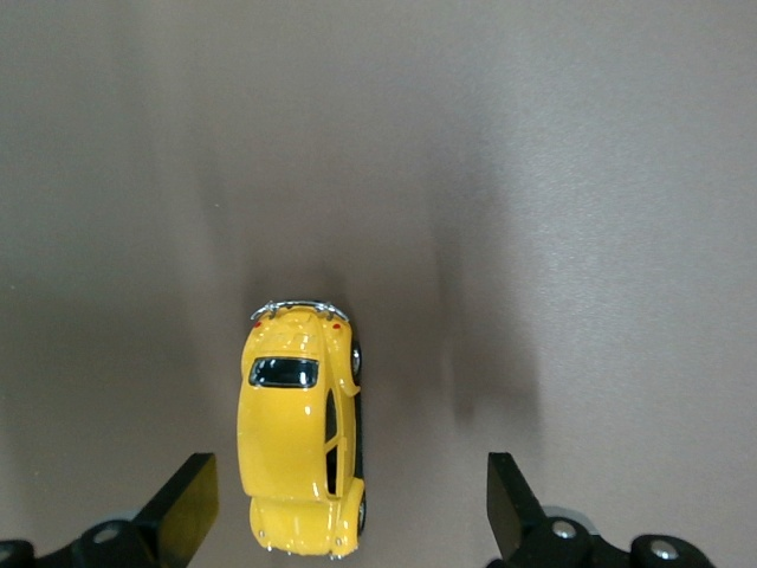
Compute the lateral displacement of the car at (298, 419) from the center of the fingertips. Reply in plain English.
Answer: The left-right offset of the car at (298, 419) with respect to the end effector is 20 mm left.
